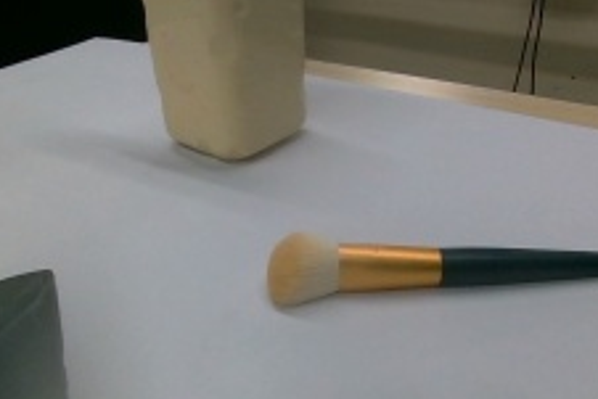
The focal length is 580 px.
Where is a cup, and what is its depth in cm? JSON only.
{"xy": [226, 25], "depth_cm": 32.6}
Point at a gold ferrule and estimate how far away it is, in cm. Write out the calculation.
Pixel: (382, 268)
Edge pixels: (340, 266), (440, 266)
Span in the image = 440 - 340 = 100 px
Actual span ≈ 4.5 cm
Distance from the camera = focal length * actual span / span in the image = 580 * 4.5 / 100 = 26.1 cm
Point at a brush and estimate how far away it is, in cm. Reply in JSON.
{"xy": [318, 268], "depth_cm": 25.1}
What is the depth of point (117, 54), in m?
0.623
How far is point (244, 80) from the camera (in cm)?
34.9
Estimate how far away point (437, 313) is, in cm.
25.0
